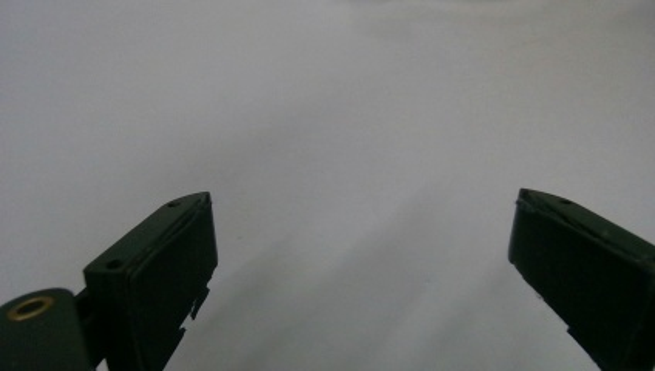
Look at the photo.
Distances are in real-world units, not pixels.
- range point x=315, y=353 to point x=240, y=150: 9.1 centimetres
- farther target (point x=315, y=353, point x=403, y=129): point x=403, y=129
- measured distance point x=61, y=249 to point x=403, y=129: 15.3 centimetres
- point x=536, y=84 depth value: 18.7 centimetres
